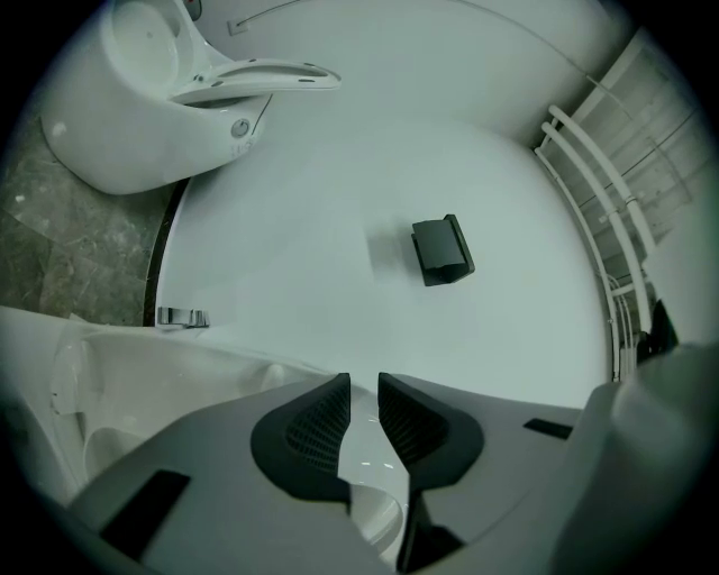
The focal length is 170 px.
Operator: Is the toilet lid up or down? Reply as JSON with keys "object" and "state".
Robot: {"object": "toilet lid", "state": "up"}
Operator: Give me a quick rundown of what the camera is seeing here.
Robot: It's a wide fisheye view of a bathroom, with a white toilet at upper left, a white basin at lower left and white pipes along the right side. A dark box-shaped fitting sits on the plain white surface in the middle. The gripper's two black-tipped fingers come in from the bottom.
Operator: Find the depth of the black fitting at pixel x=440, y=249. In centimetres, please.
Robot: 39.0 cm
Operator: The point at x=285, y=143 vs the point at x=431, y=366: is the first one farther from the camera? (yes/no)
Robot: Yes
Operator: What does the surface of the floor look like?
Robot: It's grey-brown tile with a mottled, stone-like pattern.
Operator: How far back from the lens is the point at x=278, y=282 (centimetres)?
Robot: 43.7 cm
